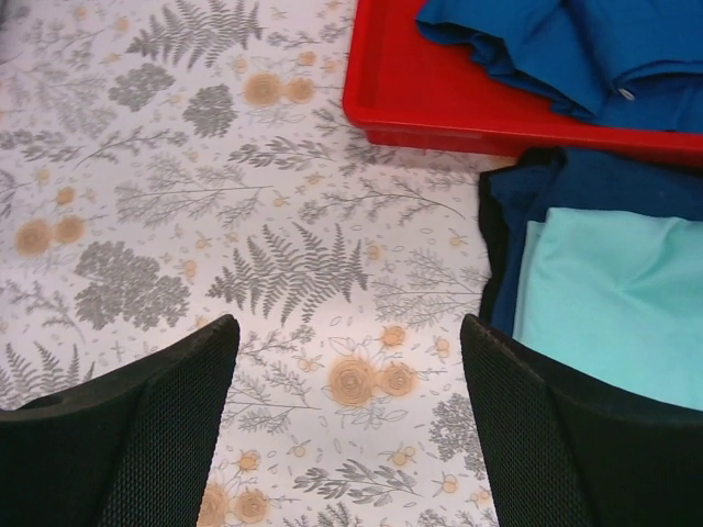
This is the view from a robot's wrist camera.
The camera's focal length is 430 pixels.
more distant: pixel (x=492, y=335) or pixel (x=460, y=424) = Pixel (x=460, y=424).
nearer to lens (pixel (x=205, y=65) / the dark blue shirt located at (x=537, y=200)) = The dark blue shirt located at (x=537, y=200).
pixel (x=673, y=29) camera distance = 357 mm.
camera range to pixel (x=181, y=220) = 438 mm.
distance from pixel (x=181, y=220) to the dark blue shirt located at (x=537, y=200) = 340 mm.
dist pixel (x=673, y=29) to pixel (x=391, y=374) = 379 mm.
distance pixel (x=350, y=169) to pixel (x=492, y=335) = 334 mm.
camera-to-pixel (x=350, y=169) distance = 430 mm.
